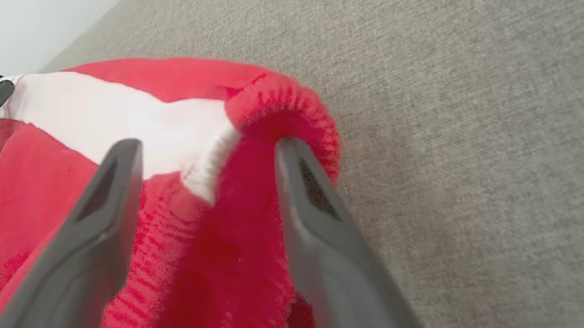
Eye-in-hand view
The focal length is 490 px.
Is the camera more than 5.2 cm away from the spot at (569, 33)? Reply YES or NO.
YES
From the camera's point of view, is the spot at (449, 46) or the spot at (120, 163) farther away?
spot at (449, 46)
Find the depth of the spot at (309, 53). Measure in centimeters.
16.8
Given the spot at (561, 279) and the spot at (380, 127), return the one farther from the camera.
spot at (380, 127)
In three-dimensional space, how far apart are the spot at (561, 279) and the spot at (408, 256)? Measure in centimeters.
3.3
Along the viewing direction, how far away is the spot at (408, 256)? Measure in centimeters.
13.2
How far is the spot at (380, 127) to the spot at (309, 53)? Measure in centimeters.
4.1
